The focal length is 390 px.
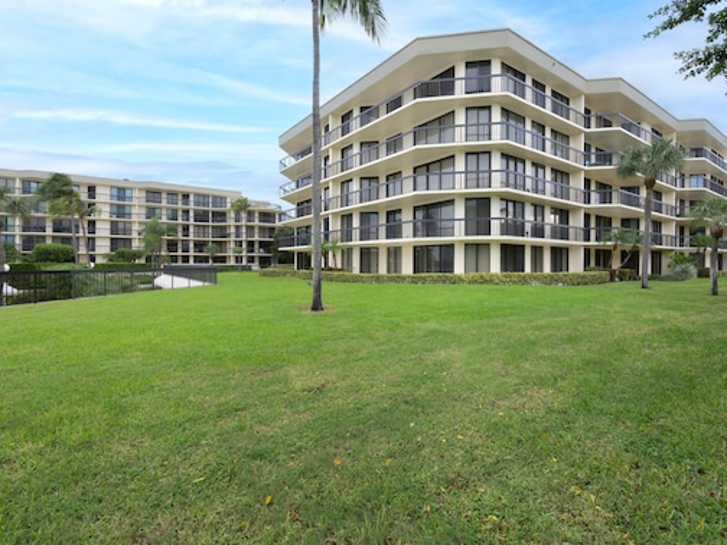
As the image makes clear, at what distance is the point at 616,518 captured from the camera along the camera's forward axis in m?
2.88

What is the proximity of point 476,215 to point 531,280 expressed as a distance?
5240mm

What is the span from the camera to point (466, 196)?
25.3m

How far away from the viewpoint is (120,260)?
61278 millimetres

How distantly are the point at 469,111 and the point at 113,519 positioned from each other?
26809 mm

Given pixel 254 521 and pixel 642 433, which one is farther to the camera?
pixel 642 433

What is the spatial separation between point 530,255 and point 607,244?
990 cm

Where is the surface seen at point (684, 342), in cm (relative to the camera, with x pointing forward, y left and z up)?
(816, -655, -141)

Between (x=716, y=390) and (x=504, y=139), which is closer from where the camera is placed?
(x=716, y=390)

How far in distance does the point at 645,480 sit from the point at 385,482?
2131 mm

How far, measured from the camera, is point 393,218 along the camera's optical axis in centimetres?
3061

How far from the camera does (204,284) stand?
29163 mm

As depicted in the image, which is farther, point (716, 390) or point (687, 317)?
point (687, 317)

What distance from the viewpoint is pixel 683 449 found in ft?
12.4

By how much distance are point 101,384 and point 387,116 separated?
25804 mm

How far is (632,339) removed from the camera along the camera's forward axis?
8386 mm

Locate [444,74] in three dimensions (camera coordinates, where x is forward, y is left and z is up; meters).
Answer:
(26.16, -5.51, 13.47)

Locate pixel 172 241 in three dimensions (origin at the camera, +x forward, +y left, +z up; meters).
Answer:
(74.60, 37.19, 6.15)

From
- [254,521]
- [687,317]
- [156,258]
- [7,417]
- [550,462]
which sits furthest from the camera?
[156,258]

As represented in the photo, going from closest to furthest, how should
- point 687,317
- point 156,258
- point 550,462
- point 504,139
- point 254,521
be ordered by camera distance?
point 254,521
point 550,462
point 687,317
point 504,139
point 156,258

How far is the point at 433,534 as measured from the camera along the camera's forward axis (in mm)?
2717

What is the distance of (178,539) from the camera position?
262cm

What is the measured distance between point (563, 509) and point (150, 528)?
297 centimetres
